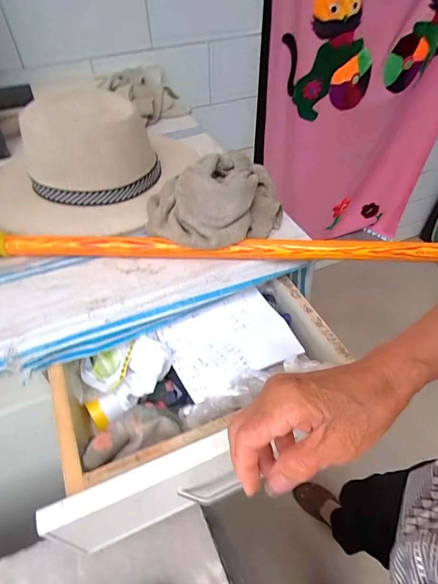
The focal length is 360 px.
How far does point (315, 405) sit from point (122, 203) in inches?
16.87

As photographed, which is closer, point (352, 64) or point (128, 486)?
point (128, 486)

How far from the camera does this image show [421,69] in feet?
3.708

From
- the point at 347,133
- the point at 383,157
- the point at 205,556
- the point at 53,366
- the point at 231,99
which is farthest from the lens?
the point at 383,157

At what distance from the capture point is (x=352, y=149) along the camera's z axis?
51.19 inches

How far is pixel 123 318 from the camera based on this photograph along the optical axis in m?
0.411

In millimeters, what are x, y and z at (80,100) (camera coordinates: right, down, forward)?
(-196, -270, 518)

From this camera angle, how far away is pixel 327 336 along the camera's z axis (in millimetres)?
428

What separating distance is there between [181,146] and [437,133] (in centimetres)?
121.3

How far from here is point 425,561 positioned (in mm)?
280

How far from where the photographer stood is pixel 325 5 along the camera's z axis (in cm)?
87.6

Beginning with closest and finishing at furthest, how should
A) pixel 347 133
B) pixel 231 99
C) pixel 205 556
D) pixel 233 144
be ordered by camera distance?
pixel 205 556 < pixel 231 99 < pixel 233 144 < pixel 347 133

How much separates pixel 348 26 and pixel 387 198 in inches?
30.45

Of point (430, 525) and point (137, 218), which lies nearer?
point (430, 525)

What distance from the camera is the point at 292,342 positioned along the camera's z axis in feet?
1.421

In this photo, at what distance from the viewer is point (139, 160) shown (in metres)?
0.551

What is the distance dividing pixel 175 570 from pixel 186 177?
19.06 inches

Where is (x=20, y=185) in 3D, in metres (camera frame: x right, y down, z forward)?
(-0.330, -0.176, 0.601)

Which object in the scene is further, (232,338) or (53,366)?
(232,338)

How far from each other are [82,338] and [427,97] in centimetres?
141.2

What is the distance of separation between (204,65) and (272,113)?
308 millimetres

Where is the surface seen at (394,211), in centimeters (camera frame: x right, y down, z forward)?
(77.1, -35.1, 161.6)

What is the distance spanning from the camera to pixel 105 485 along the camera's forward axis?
1.009 ft
